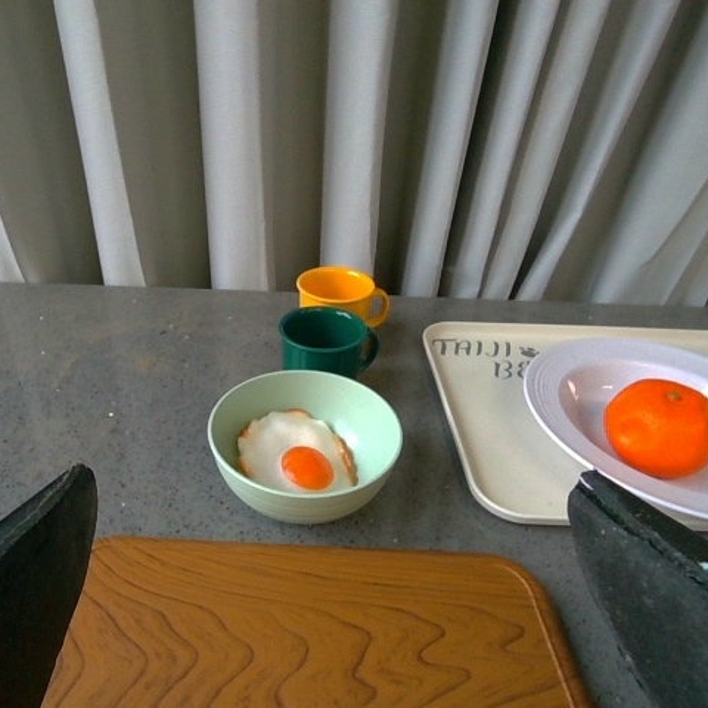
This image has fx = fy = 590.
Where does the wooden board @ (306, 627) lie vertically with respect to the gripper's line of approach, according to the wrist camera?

down 8.3 inches

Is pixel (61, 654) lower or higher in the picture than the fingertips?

lower

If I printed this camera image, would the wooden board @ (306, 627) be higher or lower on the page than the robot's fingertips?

lower

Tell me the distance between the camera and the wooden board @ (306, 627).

about 12.4 inches

